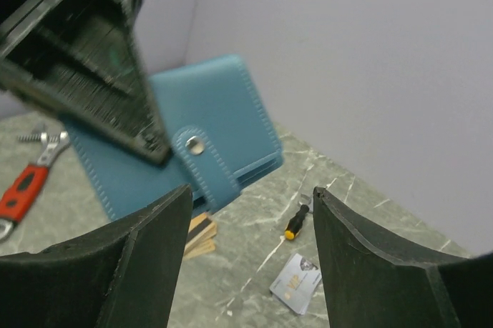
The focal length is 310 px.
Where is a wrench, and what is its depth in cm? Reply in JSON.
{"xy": [11, 209], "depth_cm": 41.8}
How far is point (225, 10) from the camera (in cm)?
76.4
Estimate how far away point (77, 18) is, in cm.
15.7
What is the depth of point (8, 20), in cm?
13.5
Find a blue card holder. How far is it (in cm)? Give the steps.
Pixel: (226, 145)
Endpoints: (94, 186), (263, 105)
Apparent size = √((263 - 94)² + (186 - 105)²) = 187 px
Actual size ≈ 10.4 cm
Distance = focal length · actual size / apparent size = 310 · 10.4 / 187 = 17.2 cm
